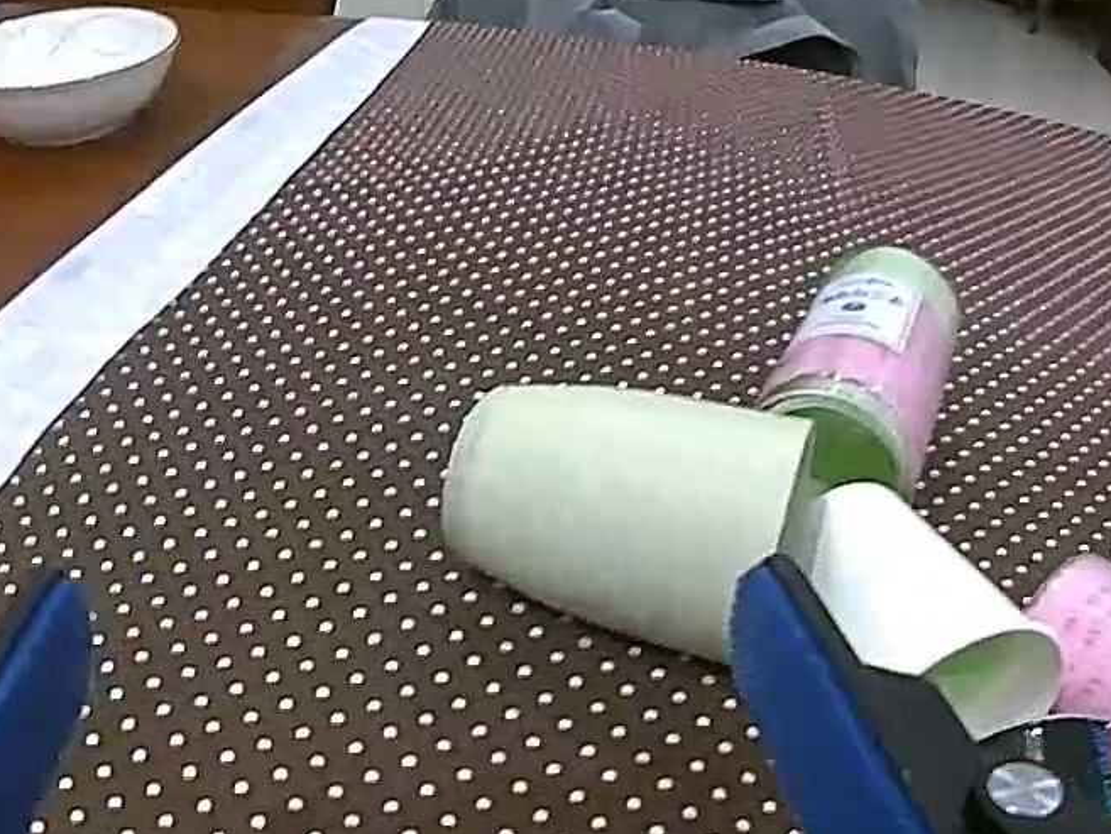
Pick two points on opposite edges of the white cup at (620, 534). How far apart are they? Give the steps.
Physical size ≈ 7.1 cm
Edges: (603, 626), (648, 392)
Apparent size = √((648 - 603)² + (626 - 392)²) = 238 px
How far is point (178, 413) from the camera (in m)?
0.411
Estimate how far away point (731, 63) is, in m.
0.802
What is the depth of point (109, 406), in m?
0.412
